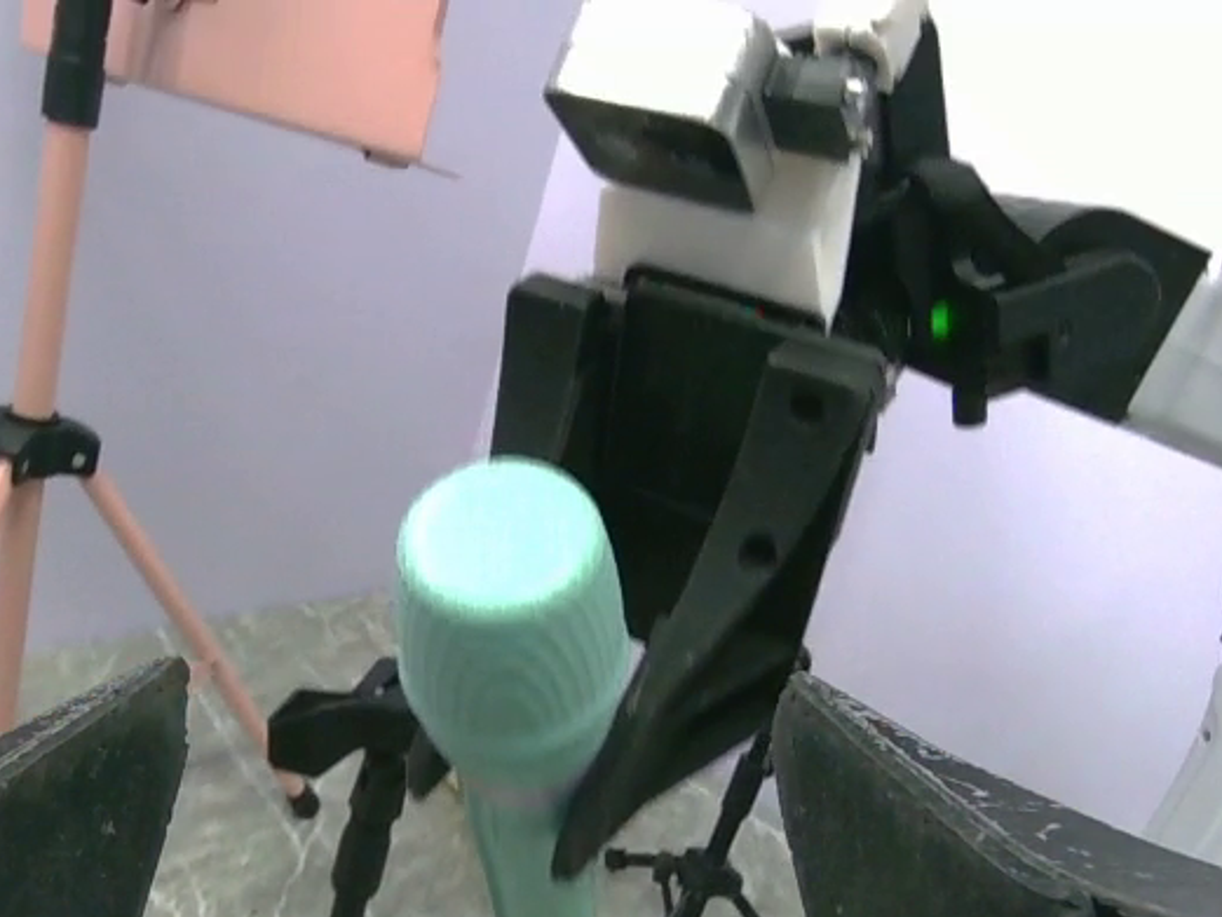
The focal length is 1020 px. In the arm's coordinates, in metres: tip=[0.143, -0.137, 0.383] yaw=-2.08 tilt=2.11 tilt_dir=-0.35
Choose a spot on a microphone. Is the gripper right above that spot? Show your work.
Microphone: at (512, 636)
Going straight down, the gripper lands: below the image
Offset right in the image ≈ 0.005 m
Offset up in the image ≈ 0.019 m
Image right, in the arm's axes = (cos(yaw), sin(yaw)) = (cos(-2.08), sin(-2.08)) = (-0.487, -0.873)
Image up, in the arm's axes = (-sin(yaw), cos(yaw)) = (0.873, -0.487)
Move = offset right * image right + offset up * image up = 0.005 * (-0.487, -0.873) + 0.019 * (0.873, -0.487) = (0.014, -0.014) m
Goal = tip + move = (0.143, -0.137) + (0.014, -0.014) = (0.157, -0.151) m
Length of the move = sqrt(0.014^2 + (-0.014)^2) = 0.01980 m
Lined up (within 0.02 m)? 0.01980 < 0.02, so yes
